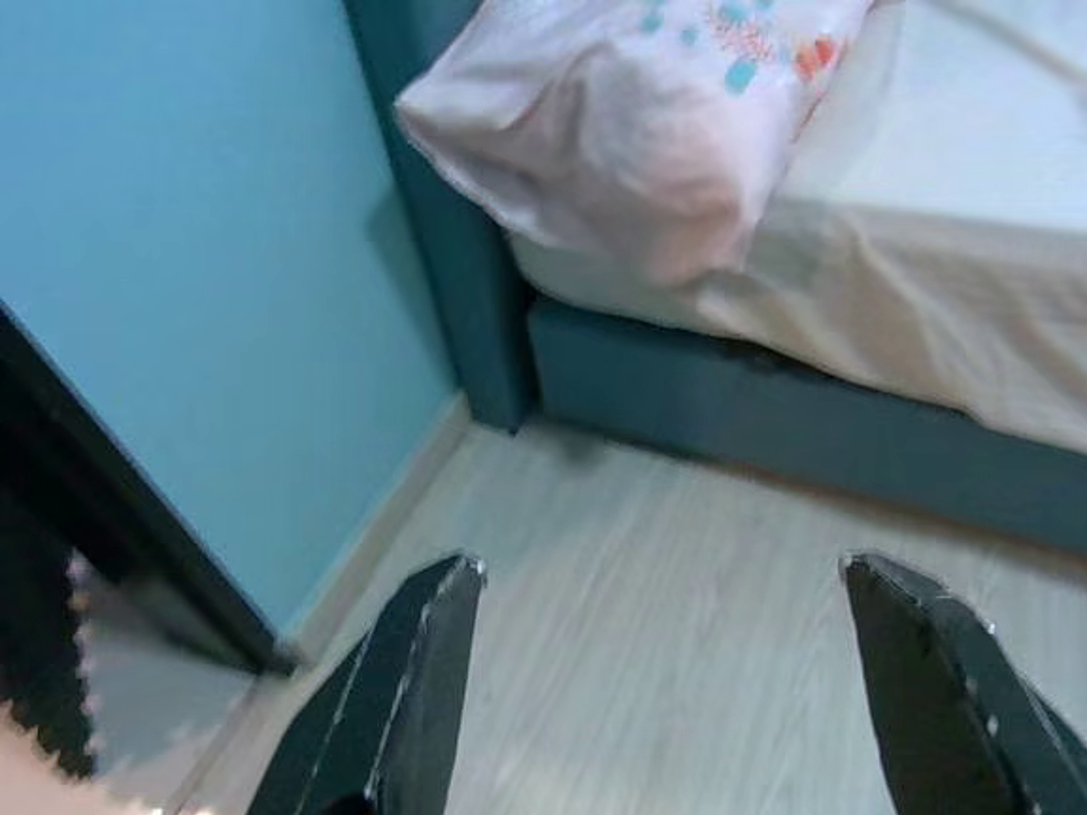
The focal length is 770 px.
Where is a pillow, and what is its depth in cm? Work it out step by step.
Pixel: (627, 131)
Opposite edges: (414, 142), (793, 142)
Span in pixels = 793 - 414 = 379 px
True span ≈ 34.9 cm
Depth = focal length × true span / span in pixels = 770 × 34.9 / 379 = 70.9 cm
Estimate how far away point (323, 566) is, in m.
0.96
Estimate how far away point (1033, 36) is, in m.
0.85
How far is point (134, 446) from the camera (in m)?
0.69
